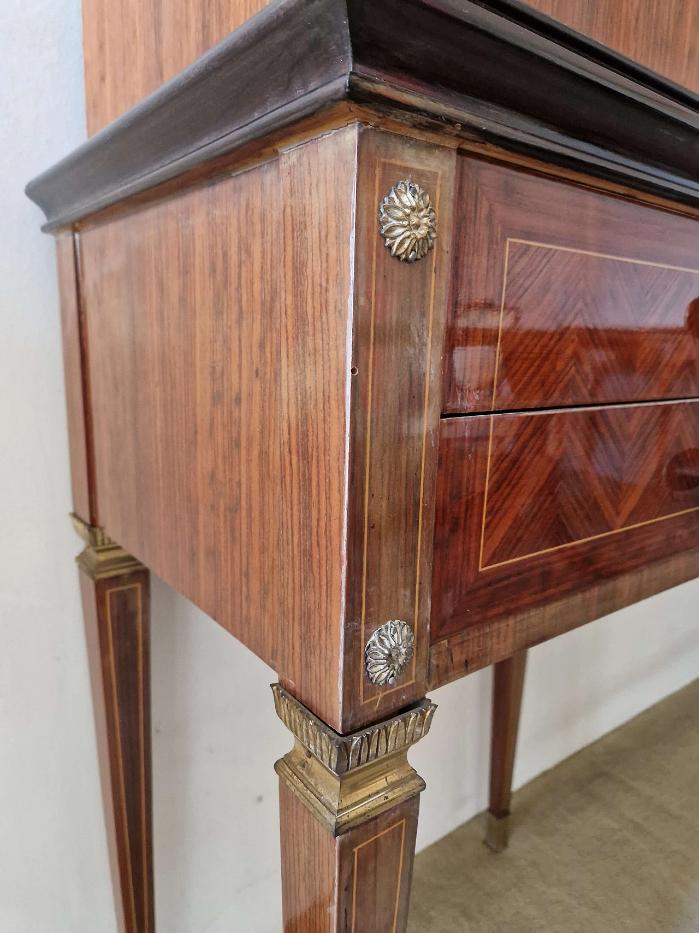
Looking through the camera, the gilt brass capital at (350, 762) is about 396 millimeters away.
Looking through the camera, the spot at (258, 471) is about 439 millimeters away.
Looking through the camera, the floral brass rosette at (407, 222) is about 363 millimeters away.
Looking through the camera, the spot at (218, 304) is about 459 millimeters away.
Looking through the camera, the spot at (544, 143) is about 402 millimeters away.
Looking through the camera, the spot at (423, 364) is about 384 millimeters away.
